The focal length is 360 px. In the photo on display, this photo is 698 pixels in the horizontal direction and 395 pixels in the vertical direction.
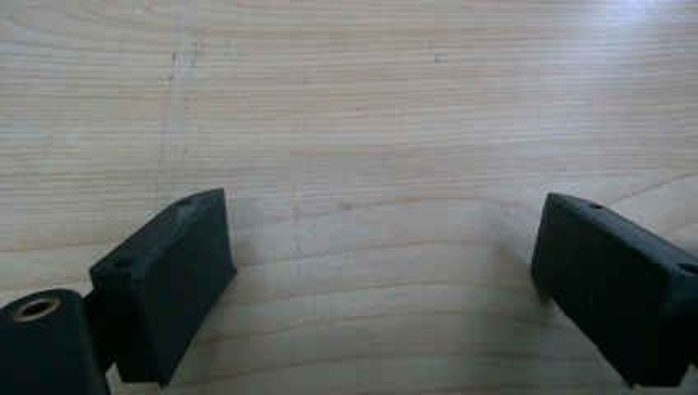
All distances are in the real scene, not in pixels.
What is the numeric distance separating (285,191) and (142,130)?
56 millimetres

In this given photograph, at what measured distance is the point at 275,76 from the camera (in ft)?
0.431

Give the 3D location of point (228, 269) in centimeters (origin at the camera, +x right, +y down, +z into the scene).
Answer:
(-3.3, 1.9, 9.7)

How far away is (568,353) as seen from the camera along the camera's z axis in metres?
0.090

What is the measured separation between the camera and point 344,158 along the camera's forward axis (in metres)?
0.116

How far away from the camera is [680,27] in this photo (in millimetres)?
143

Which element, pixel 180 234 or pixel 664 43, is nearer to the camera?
pixel 180 234

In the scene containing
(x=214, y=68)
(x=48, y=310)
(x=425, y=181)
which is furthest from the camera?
(x=214, y=68)

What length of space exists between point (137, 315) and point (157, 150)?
0.074 m

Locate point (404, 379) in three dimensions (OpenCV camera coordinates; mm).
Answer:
(14, 45, 88)

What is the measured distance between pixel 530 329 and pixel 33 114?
0.173 meters

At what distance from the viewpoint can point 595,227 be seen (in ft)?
0.234

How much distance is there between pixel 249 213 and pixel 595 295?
0.089 metres

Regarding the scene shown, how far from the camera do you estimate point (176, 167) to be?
114 millimetres

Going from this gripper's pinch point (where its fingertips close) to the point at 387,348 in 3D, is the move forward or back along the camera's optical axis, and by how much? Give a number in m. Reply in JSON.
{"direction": "back", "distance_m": 0.023}

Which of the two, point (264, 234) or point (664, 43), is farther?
point (664, 43)

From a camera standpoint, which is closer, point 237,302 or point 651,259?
point 651,259

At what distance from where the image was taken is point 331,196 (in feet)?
0.361

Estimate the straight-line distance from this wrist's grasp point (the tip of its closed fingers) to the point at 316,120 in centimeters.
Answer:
4.1

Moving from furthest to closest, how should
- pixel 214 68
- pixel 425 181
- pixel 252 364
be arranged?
1. pixel 214 68
2. pixel 425 181
3. pixel 252 364

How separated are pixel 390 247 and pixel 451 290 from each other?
0.066 ft

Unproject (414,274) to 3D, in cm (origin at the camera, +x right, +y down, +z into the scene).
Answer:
(1.8, 2.1, 9.9)

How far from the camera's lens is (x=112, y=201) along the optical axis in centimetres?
10.9

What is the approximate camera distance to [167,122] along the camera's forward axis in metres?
0.122

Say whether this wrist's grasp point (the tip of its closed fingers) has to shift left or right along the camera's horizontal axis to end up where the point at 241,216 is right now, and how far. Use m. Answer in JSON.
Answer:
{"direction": "left", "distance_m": 0.042}

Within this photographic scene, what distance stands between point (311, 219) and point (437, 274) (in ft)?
0.128

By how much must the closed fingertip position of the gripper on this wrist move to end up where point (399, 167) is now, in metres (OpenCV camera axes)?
(0.006, -0.017, 0.001)
